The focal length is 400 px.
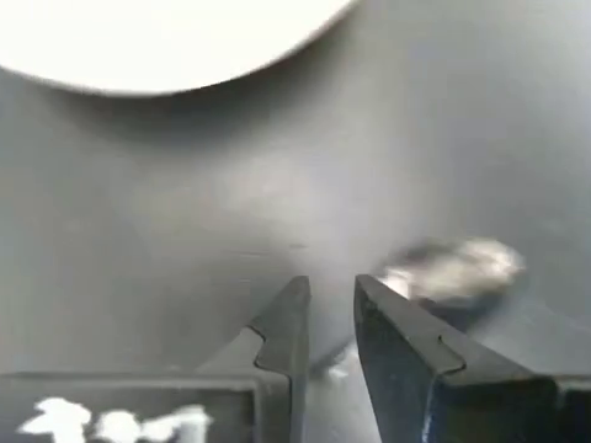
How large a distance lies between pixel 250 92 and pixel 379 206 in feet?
0.275

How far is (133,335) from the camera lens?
0.179m

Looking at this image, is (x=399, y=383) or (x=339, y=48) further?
(x=339, y=48)

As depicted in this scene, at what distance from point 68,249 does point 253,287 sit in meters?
0.086

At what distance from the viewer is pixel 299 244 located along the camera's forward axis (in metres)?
0.189

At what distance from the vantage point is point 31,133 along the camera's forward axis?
0.185m

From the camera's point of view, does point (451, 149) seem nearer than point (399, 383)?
No

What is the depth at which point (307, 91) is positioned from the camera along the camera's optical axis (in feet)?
0.648

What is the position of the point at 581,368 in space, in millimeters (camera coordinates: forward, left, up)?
(192, -138, -71)

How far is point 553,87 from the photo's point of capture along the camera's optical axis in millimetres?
207

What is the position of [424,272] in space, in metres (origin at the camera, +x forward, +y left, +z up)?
(0.191, -0.061, -0.024)

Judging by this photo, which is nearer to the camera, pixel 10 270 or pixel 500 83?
pixel 10 270

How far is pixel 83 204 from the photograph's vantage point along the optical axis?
183 millimetres

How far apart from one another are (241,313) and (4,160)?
13.1cm

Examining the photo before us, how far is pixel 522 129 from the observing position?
0.204m

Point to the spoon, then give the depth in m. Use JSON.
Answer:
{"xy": [452, 271], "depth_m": 0.192}

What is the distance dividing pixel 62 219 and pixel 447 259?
18.2 centimetres

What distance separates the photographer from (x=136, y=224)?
0.184m
